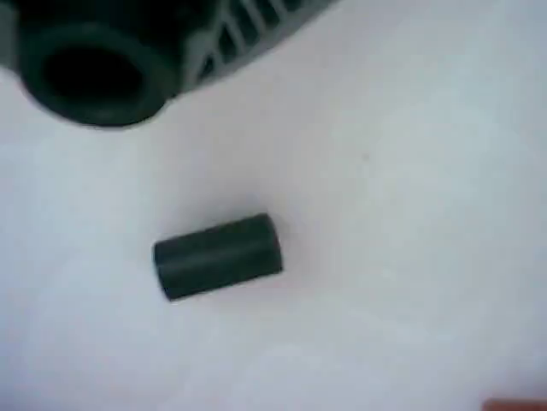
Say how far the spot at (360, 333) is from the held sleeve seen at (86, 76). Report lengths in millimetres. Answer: 162 millimetres
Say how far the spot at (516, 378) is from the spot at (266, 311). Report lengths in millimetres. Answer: 130 millimetres
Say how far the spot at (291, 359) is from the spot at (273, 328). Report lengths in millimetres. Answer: 18 millimetres
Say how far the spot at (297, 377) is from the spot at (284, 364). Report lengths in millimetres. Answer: 9 millimetres
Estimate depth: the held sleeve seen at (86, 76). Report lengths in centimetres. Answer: 7.8 centimetres
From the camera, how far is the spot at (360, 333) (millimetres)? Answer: 190 millimetres
